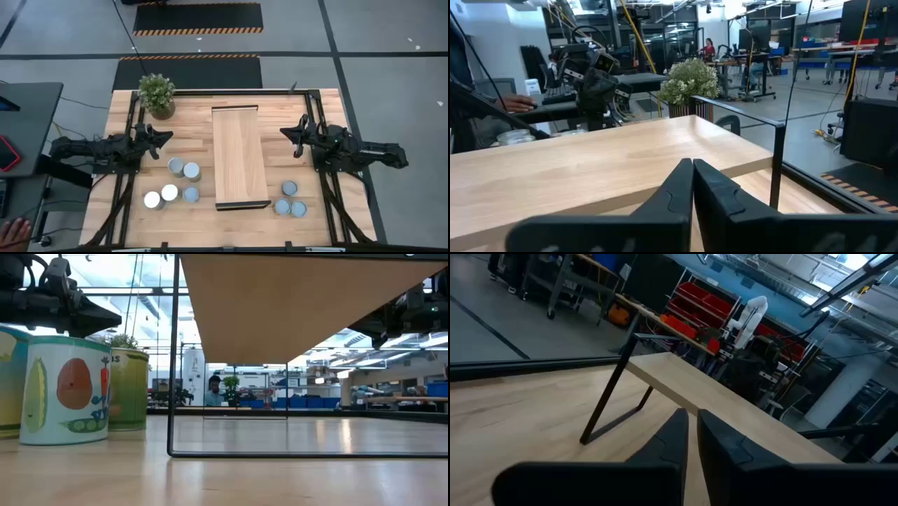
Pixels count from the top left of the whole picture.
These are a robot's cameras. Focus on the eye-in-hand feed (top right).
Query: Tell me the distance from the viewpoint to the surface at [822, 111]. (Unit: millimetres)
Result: 3843 millimetres
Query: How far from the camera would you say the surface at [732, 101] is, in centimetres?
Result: 505.6 centimetres
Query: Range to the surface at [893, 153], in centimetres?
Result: 189.2 centimetres
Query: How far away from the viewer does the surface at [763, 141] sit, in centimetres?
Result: 291.8 centimetres
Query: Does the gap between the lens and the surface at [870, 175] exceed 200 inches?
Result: no
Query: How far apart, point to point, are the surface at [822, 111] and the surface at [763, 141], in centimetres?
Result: 170.4 centimetres
